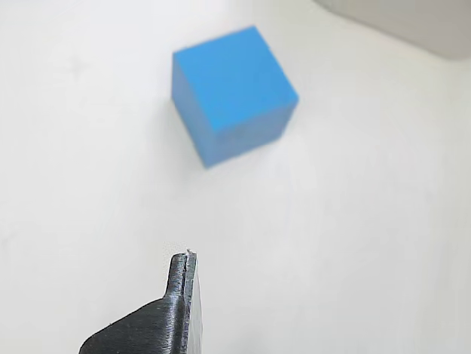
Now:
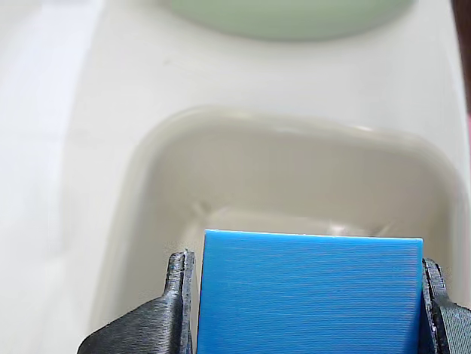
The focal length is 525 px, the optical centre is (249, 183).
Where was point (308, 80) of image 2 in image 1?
out of view
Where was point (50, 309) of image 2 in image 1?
out of view
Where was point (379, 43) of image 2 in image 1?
out of view
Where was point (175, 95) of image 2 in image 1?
out of view
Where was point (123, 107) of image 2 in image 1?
out of view
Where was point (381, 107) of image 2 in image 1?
out of view
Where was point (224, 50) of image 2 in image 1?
out of view
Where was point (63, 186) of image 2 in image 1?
out of view
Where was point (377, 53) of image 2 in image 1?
out of view
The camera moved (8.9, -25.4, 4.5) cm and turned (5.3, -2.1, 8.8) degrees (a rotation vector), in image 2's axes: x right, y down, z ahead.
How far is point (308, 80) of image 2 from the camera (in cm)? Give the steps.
In image 1: out of view, so can't triangulate
Depth by eye ≈ 39.4 cm
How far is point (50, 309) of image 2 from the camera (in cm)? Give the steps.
In image 1: out of view, so can't triangulate
Depth by eye ≈ 30.9 cm
